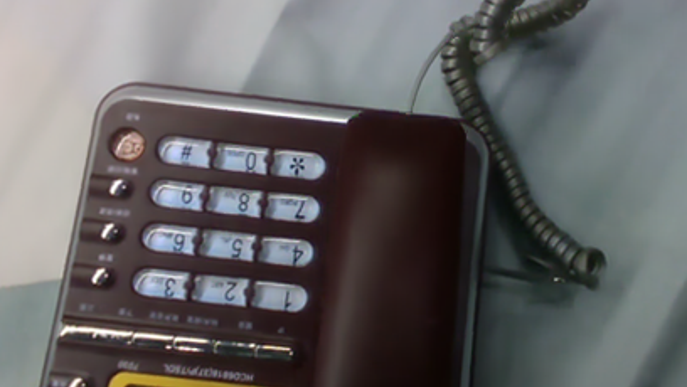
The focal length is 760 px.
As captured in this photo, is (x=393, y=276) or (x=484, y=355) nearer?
(x=393, y=276)

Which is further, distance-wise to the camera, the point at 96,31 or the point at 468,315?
the point at 96,31

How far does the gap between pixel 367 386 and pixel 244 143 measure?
4.40 inches

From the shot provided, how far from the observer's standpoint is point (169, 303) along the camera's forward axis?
30.1 centimetres

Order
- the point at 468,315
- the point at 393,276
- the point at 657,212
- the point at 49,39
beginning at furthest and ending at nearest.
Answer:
the point at 49,39
the point at 657,212
the point at 468,315
the point at 393,276

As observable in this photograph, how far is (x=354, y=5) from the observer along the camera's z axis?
34.6cm

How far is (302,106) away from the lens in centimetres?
32.0

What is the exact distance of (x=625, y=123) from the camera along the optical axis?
33.5 centimetres

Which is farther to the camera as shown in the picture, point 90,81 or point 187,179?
point 90,81

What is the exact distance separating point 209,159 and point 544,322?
0.162 meters

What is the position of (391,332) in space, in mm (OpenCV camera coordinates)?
(17, 50, 272)

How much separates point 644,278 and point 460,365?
0.329 ft

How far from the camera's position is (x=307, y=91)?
34.5 centimetres

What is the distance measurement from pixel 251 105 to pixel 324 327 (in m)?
0.100

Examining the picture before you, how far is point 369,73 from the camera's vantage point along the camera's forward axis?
0.344 m

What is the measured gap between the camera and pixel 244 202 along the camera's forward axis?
311 millimetres

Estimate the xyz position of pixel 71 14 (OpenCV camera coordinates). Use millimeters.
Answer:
(-122, -80, 354)

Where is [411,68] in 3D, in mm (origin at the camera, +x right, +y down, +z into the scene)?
(31, -57, 343)

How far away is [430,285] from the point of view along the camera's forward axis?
275mm

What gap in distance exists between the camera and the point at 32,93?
0.354m

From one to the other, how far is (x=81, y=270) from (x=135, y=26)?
0.115 m

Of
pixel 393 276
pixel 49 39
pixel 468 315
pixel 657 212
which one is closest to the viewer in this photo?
pixel 393 276

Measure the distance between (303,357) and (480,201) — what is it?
9.4 cm
